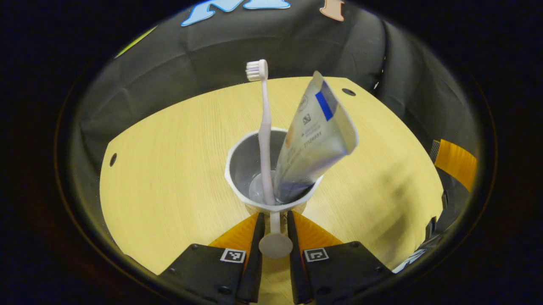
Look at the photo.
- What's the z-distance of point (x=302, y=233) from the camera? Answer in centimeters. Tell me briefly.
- Along the camera's viewing axis, point (x=302, y=233) is 9.2 cm out.
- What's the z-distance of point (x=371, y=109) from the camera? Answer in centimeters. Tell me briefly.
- Along the camera's viewing axis, point (x=371, y=109) is 37.8 cm out.
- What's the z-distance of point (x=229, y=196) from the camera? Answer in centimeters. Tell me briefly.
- Along the camera's viewing axis, point (x=229, y=196) is 20.5 cm out.
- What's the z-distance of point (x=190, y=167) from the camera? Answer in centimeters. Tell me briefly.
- Along the camera's viewing axis, point (x=190, y=167) is 22.5 cm out.
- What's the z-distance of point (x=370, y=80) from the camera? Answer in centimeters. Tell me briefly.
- Along the camera's viewing axis, point (x=370, y=80) is 38.1 cm out.
